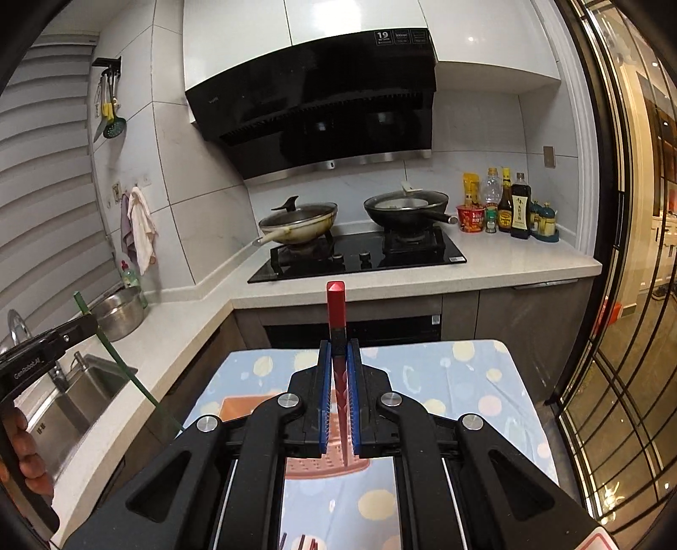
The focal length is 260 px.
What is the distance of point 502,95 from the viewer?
84.5cm

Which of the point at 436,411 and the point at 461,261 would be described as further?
the point at 461,261

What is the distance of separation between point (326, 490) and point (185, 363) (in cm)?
48.9

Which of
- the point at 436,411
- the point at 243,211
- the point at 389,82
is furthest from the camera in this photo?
the point at 243,211

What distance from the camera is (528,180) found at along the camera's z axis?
1011 mm

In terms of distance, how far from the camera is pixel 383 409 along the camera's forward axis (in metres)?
0.070

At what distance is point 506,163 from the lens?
1002mm

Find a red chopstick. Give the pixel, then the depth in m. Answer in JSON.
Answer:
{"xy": [337, 309], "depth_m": 0.117}

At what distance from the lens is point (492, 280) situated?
0.675m

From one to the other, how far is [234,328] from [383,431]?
88.5 cm

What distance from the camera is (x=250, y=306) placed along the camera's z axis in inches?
32.65

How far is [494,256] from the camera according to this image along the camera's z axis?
779 mm

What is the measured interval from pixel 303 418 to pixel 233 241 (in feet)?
3.844

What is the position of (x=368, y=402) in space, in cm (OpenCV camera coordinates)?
(0.9, 3.7, 7.5)

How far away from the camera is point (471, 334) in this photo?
2.575ft

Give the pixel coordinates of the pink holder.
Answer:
(241, 408)

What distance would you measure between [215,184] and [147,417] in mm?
928

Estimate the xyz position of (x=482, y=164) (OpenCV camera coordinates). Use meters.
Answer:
(0.682, -0.577, 1.033)

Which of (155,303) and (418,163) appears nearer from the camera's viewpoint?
(155,303)
